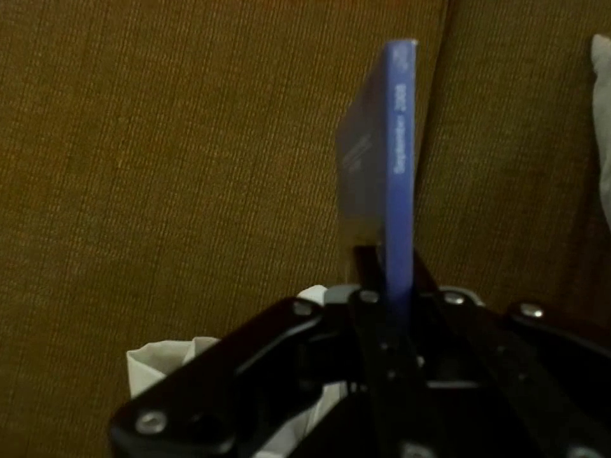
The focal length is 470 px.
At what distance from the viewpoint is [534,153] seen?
423 millimetres

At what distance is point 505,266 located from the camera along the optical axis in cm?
42.0

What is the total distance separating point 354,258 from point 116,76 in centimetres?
34.1

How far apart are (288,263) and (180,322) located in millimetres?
107

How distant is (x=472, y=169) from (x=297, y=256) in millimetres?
177

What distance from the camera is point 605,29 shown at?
1.395 feet

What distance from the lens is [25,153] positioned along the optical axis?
0.406 metres

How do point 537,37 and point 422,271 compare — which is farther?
point 537,37

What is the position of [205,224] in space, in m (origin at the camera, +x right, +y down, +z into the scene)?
(-0.087, -0.004, 0.405)

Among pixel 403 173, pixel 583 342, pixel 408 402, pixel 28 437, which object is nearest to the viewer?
pixel 408 402

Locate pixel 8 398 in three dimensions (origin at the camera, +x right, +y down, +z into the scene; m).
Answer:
(-0.256, 0.146, 0.397)

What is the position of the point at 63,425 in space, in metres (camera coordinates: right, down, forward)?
(-0.207, 0.169, 0.397)

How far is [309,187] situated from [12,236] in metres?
0.262

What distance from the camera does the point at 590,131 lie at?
1.378 feet

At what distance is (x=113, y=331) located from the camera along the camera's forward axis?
0.400 meters

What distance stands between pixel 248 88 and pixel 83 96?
14.6 cm

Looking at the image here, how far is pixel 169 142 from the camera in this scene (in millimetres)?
407

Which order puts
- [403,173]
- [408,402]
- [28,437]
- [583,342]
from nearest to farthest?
1. [408,402]
2. [583,342]
3. [403,173]
4. [28,437]

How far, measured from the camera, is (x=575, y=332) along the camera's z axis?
11.2cm

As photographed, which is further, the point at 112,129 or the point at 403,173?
the point at 112,129

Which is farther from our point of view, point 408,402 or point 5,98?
point 5,98

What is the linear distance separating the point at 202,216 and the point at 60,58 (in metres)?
0.190

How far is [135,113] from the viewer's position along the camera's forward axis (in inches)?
16.08
